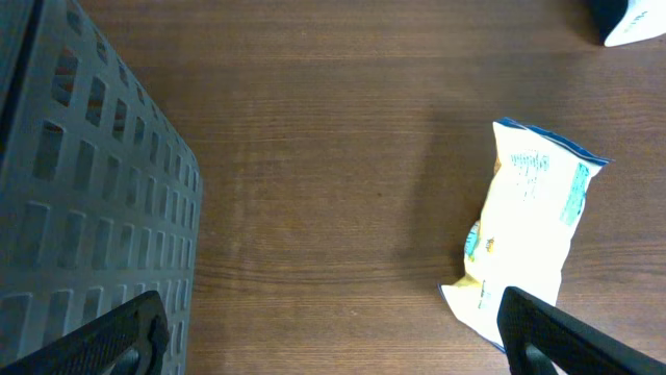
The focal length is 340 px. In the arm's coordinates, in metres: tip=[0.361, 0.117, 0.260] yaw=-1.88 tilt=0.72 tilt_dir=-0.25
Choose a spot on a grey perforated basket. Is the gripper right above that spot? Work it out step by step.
Grey perforated basket: pixel (100, 181)
Spot straight below the gripper: (344, 287)
Offset right in the picture ≈ -0.131 m
Offset up in the picture ≈ 0.057 m
Picture right, in the arm's axes = (cos(yaw), sin(yaw)) = (cos(-1.88), sin(-1.88)) = (-0.304, -0.953)
Picture up, in the arm's axes = (-sin(yaw), cos(yaw)) = (0.953, -0.304)
Move = offset right · picture right + offset up · picture up = -0.131 · (-0.304, -0.953) + 0.057 · (0.953, -0.304) = (0.094, 0.108) m
New position = tip + move = (0.361, 0.117) + (0.094, 0.108) = (0.455, 0.225) m
Distance to move = √(0.094² + 0.108²) = 0.143 m
Lined up (within 0.02 m)? 0.143 ≥ 0.02, so no
